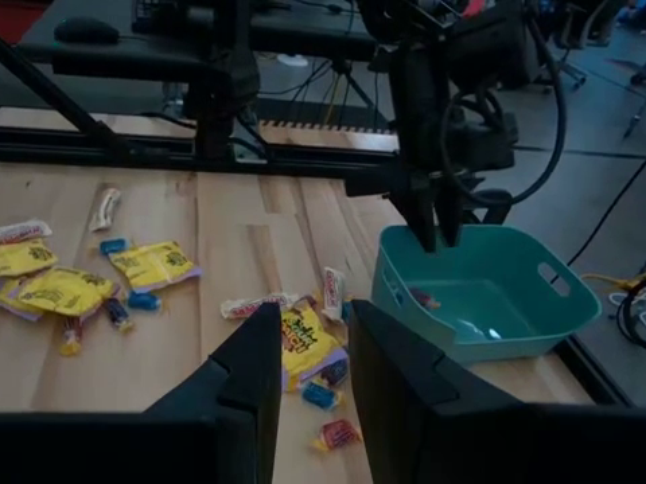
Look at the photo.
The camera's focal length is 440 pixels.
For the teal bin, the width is 0.22 m.
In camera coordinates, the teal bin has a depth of 0.51 m.
